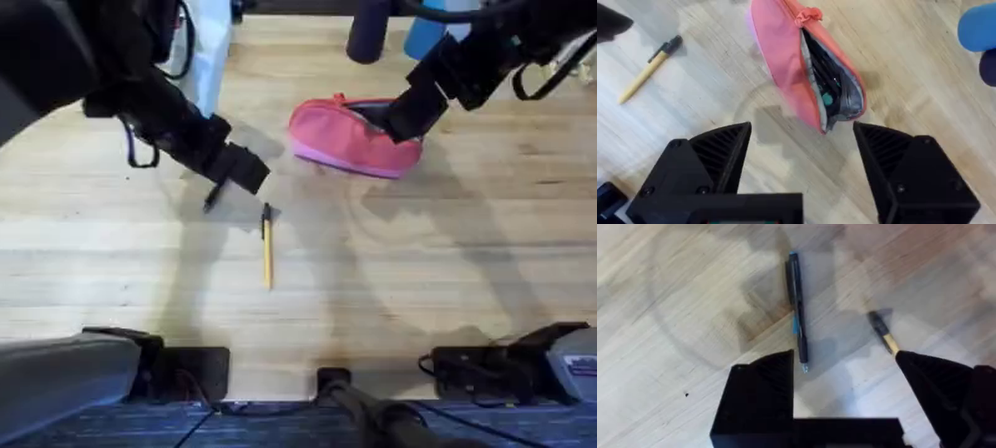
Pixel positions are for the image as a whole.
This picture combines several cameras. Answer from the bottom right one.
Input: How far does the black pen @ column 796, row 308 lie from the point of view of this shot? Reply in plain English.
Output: About 26.0 centimetres from the camera.
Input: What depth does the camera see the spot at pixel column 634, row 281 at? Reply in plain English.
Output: Roughly 23.6 centimetres.
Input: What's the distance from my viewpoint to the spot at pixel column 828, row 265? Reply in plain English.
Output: About 25.7 centimetres from the camera.
